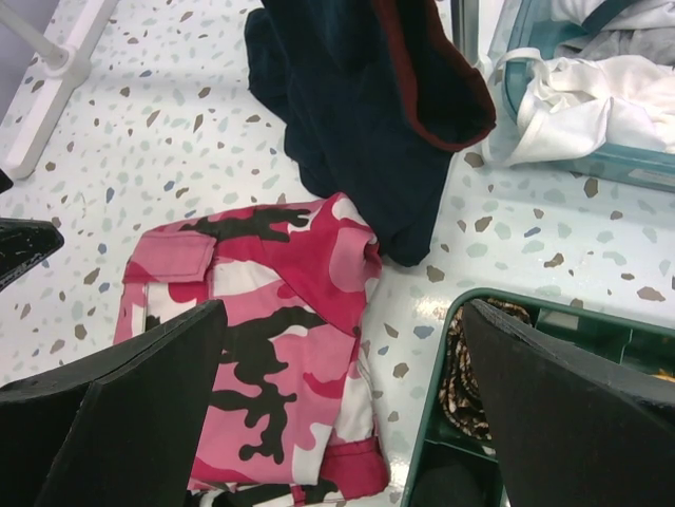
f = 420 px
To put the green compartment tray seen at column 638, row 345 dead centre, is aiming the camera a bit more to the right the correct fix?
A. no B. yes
B.
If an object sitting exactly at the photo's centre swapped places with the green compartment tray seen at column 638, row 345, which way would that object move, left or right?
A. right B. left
A.
